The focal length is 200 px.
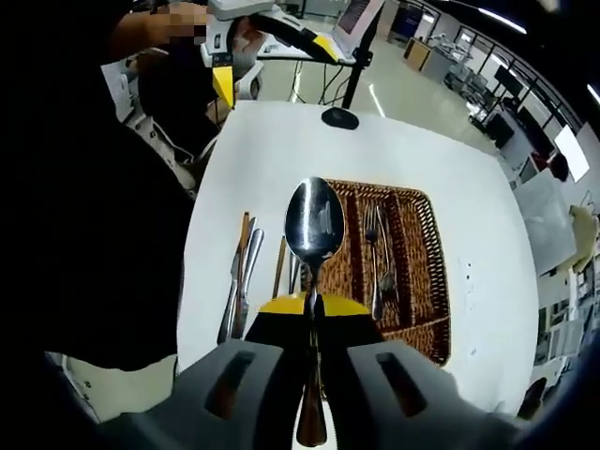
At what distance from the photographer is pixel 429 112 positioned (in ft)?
7.669

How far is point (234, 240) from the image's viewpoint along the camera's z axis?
1.030 ft

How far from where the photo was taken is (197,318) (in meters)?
0.243

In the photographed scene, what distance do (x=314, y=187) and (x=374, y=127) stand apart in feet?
1.542

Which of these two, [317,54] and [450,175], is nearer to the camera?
[317,54]

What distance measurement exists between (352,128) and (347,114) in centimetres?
4.3

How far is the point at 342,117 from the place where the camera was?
477 mm

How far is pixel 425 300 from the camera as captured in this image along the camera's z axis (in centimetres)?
29.7

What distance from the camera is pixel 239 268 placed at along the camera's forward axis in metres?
0.292

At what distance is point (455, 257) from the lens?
358 millimetres

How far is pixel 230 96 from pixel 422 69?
514.0cm

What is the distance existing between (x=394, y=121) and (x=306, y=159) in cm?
36.1

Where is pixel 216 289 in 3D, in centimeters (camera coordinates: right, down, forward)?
(-15.0, 12.8, 27.1)

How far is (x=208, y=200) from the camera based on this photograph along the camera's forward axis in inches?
13.37

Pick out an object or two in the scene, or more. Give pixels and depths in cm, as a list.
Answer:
- spoon (314,220): 14.0 cm

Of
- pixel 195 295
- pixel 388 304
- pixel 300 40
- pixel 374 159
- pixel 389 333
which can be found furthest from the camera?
pixel 374 159

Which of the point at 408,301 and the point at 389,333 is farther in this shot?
the point at 408,301

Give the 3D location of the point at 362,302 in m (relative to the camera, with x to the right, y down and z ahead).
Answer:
(0.076, 0.138, 0.262)
